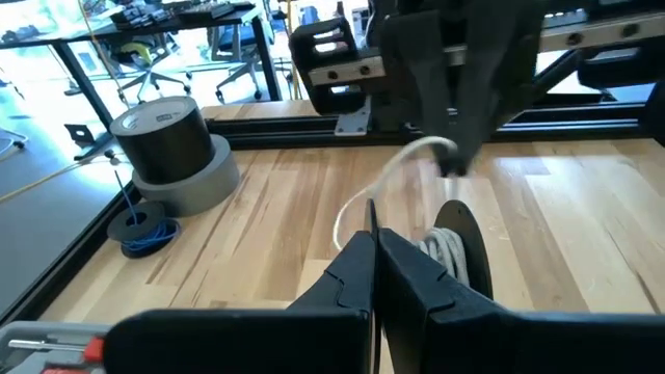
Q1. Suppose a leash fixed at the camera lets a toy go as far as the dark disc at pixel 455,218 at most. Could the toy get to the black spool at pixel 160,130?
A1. No

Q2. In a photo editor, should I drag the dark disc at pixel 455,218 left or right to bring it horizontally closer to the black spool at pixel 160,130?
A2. Left

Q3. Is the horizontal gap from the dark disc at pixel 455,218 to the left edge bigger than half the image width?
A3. Yes

